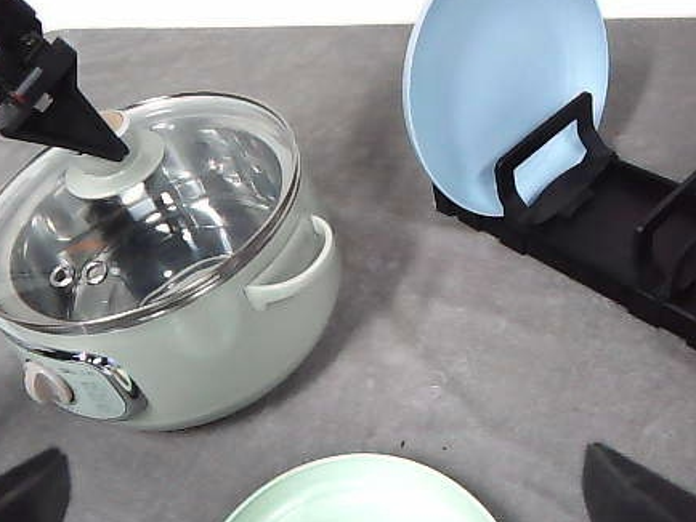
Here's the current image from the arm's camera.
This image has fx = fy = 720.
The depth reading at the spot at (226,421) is 53.0 cm.
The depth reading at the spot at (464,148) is 57.3 cm.
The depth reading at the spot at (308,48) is 87.5 cm.
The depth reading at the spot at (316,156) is 72.8 cm.
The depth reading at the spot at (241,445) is 51.3 cm.
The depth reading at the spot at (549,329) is 52.6 cm.
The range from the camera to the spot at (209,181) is 59.6 cm.
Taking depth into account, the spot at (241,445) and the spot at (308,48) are 52.9 cm apart.
